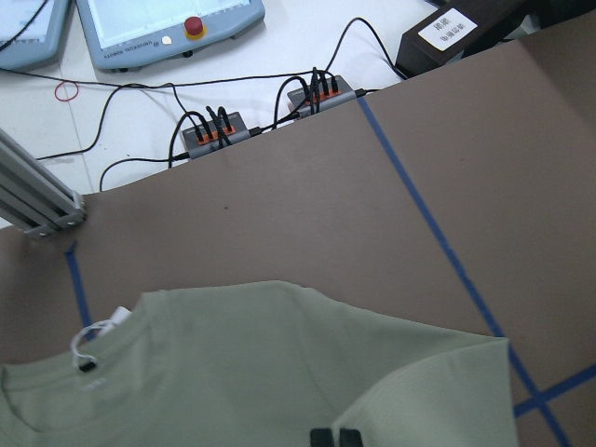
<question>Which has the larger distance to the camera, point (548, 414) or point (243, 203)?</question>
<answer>point (243, 203)</answer>
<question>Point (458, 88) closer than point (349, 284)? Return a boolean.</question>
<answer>false</answer>
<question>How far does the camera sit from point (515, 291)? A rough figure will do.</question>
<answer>464mm</answer>
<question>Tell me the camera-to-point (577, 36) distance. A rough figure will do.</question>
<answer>594mm</answer>
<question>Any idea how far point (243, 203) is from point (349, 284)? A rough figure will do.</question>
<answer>158mm</answer>
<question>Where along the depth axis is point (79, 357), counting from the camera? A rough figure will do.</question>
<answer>451mm</answer>
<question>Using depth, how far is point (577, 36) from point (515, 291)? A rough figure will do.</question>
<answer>388mm</answer>
